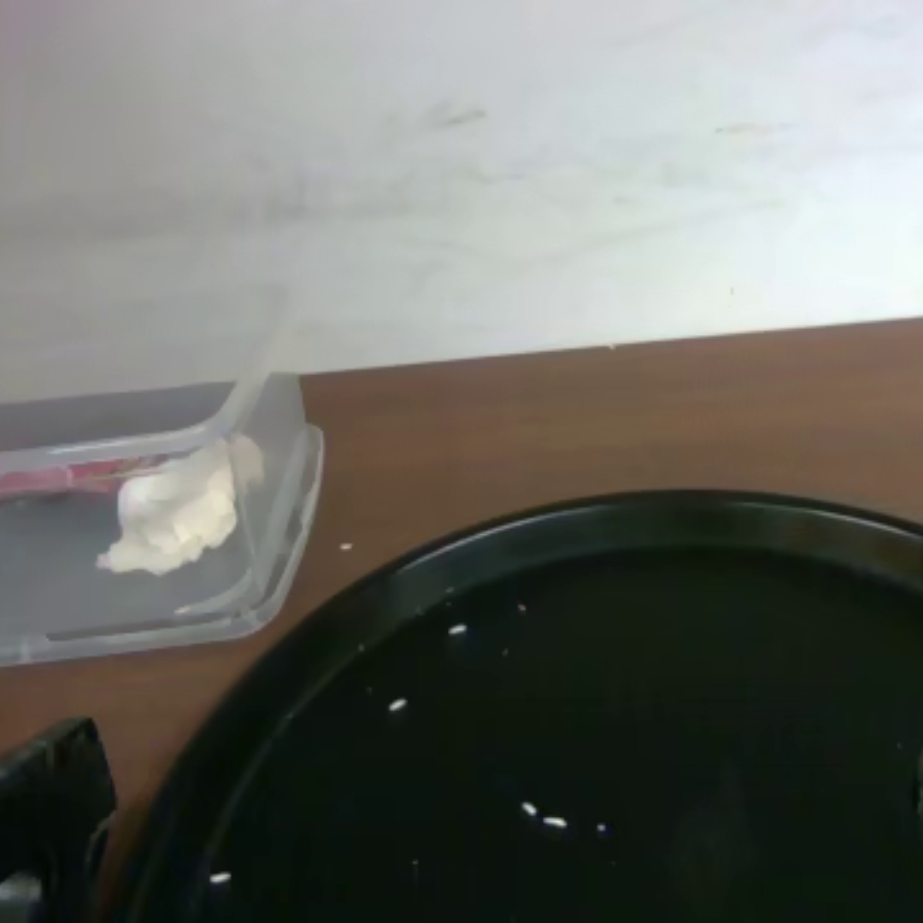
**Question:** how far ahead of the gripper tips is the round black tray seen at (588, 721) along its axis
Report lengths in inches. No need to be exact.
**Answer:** 6 in.

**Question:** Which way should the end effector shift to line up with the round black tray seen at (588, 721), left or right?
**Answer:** Right.

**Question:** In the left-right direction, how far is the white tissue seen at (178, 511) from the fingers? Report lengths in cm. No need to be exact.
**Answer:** Left: 17 cm.

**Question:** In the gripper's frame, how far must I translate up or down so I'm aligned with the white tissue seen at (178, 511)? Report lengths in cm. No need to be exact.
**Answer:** Down: 13 cm.

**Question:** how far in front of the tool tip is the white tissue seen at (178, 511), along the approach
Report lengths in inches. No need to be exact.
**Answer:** 12 in.

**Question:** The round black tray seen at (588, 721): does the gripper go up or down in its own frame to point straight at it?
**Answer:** Down.

